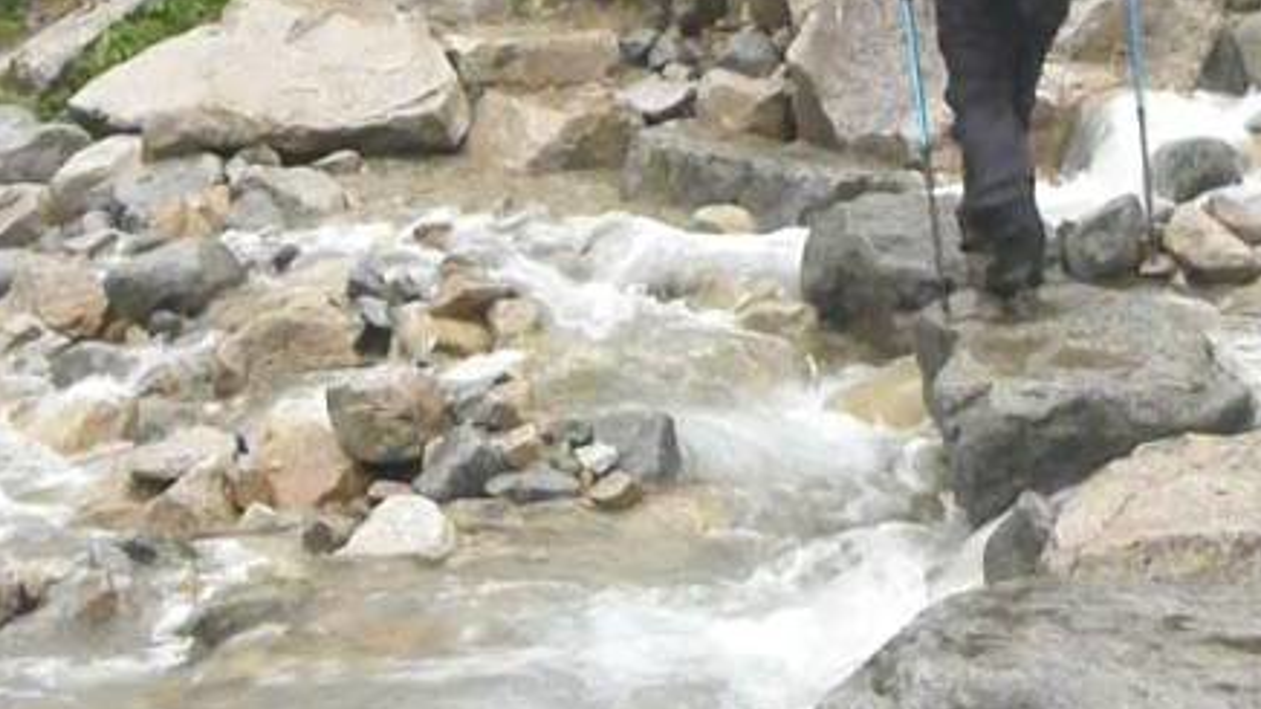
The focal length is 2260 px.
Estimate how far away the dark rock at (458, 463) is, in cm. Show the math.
Opposite edges: (477, 428), (439, 503)
True span ≈ 27.1 cm
Span in pixels = sqrt((477 - 439)^2 + (503 - 428)^2) = 84 px
Distance = focal length * true span / span in pixels = 2260 * 27.1 / 84 = 729.1 cm
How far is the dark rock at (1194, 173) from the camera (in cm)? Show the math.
Opposite edges: (1153, 182), (1245, 156)
True span ≈ 40.4 cm
Span in pixels = sqrt((1245 - 1153)^2 + (182 - 156)^2) = 96 px
Distance = focal length * true span / span in pixels = 2260 * 40.4 / 96 = 951.1 cm
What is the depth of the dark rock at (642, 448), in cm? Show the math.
Opposite edges: (592, 437), (680, 438)
True span ≈ 28.7 cm
Span in pixels = sqrt((680 - 592)^2 + (438 - 437)^2) = 88 px
Distance = focal length * true span / span in pixels = 2260 * 28.7 / 88 = 737.1 cm
